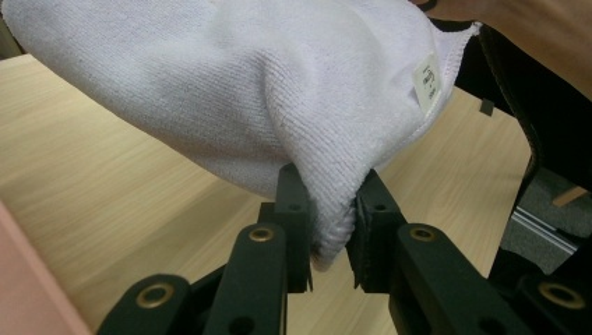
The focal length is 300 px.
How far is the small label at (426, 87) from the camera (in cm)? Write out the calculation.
Real span ≈ 2.2 cm
Endpoints: (425, 61), (429, 114)
Span in pixels = √((429 - 425)² + (114 - 61)²) = 53 px
Distance = focal length · real span / span in pixels = 300 · 2.2 / 53 = 12.5 cm
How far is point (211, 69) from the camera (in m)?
0.095
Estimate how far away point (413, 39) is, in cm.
13.4
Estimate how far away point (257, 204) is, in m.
0.317
